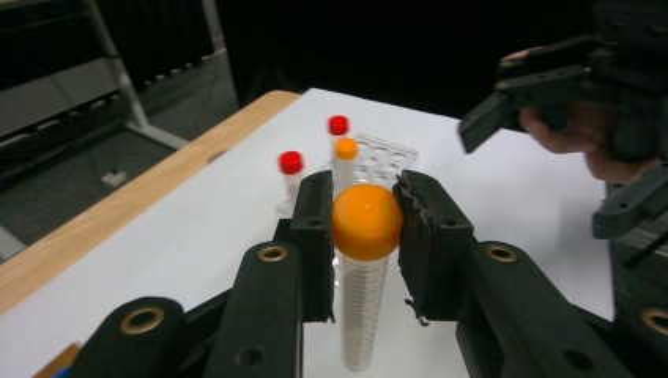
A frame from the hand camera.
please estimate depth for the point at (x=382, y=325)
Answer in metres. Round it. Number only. 0.31
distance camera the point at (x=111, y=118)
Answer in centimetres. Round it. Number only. 189
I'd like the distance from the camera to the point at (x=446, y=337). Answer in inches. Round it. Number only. 12
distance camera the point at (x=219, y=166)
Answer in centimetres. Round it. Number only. 49
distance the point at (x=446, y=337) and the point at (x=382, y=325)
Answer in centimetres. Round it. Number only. 6
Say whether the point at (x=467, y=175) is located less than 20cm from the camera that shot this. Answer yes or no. no
